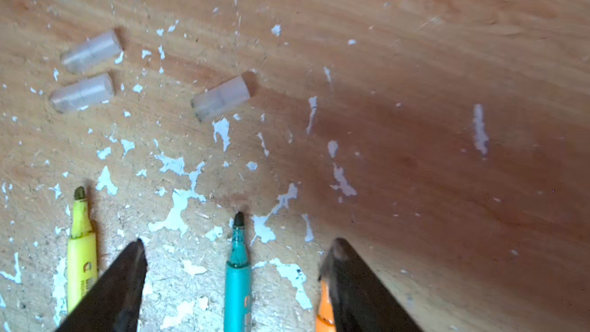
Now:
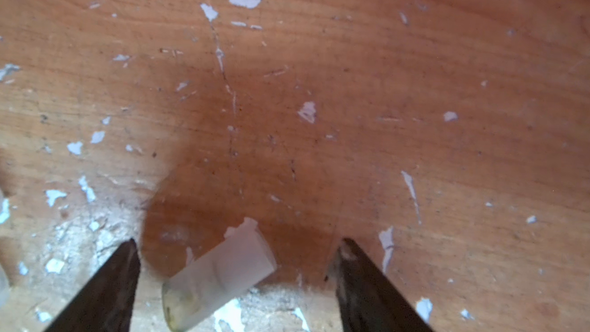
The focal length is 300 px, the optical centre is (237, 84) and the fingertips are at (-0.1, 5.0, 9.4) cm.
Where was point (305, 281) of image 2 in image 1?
[266, 118]
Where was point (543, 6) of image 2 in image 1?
out of view
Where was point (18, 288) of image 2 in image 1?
[117, 97]
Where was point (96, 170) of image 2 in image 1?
[168, 43]
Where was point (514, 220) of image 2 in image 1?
[388, 103]
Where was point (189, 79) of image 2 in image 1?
[219, 7]
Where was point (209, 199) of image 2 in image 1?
[220, 66]
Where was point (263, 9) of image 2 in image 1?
out of view
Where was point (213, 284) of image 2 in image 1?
[217, 99]
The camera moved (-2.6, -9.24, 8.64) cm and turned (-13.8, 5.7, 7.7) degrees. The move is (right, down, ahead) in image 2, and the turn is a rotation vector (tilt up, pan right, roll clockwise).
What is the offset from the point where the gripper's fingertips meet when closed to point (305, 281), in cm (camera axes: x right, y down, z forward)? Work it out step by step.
In image 1: (266, 118)
Lens distortion: small
Without the rotation = (266, 118) rotated by (13.8, -5.7, -7.7) degrees = (235, 43)
Parallax in y = 43 - 281 = -238 px
Pixels from centre = 43 - 84 = -41 px
Depth = (focal length * move down - pixels from centre * move ahead) / parallax = (300 * (-9.24) - (-41) * 8.64) / (-238) = (-2772 - (-354.24)) / (-238) = -2417.76 / (-238) = 10.2 cm
Right of the camera ≈ 2.3 cm
Down from the camera ≈ 6.3 cm
From the fingertips = (right, down, depth) - fingertips = (2.3, 6.3, 10.2) - (-0.1, 5.0, 9.4) = (2.4, 1.3, 0.8) cm
If I closed now, would that point be between the fingertips? maybe
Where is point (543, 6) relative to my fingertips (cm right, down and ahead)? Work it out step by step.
In image 1: out of view, so can't triangulate
Depth ≈ 10.4 cm
Right of the camera ≈ 10.6 cm
Down from the camera ≈ -2.5 cm
From the fingertips = (right, down, depth) - fingertips = (10.6, -2.5, 10.4) - (-0.1, 5.0, 9.4) = (10.7, -7.5, 1.0) cm
If I closed now, would that point be between the fingertips? no
